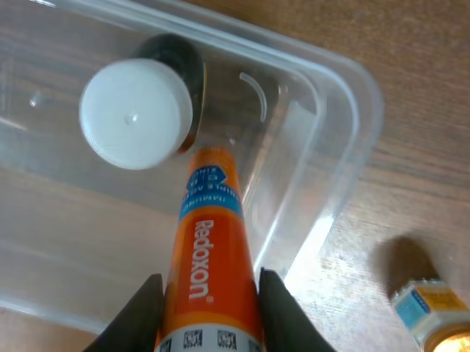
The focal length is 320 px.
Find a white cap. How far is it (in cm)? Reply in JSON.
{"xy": [135, 103], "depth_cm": 8.4}
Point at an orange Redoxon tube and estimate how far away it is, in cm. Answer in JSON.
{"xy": [211, 319], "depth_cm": 7.1}
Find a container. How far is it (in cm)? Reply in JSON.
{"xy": [32, 228], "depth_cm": 24.1}
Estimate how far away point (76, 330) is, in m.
0.275
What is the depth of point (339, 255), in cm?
22.9
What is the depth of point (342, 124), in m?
0.196
